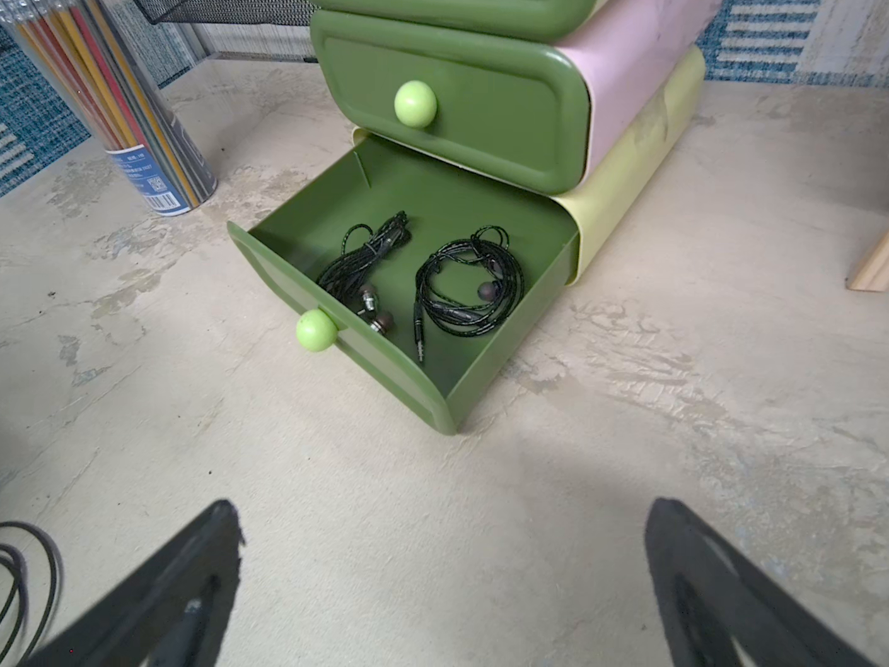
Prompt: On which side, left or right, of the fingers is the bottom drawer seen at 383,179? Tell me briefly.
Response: For the bottom drawer seen at 383,179, it's left.

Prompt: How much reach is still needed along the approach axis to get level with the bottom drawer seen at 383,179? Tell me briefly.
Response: 316 mm along the approach axis.

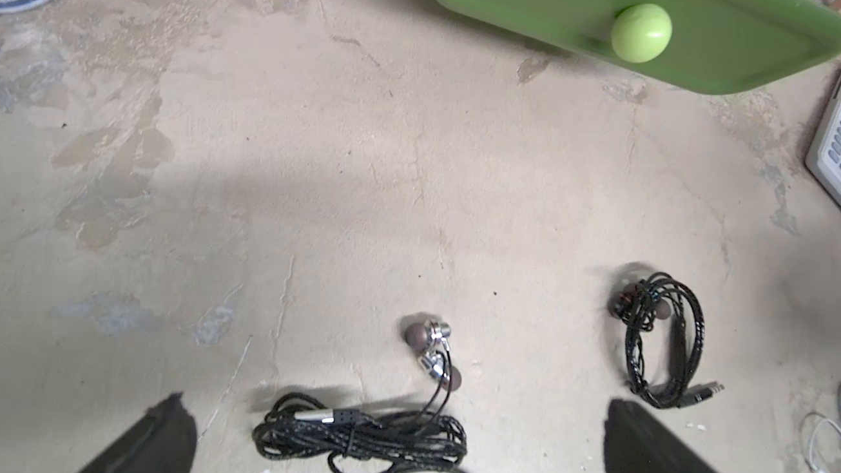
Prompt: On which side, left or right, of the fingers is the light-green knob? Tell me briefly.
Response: For the light-green knob, it's right.

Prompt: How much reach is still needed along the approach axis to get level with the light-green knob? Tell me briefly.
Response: 130 mm along the approach axis.

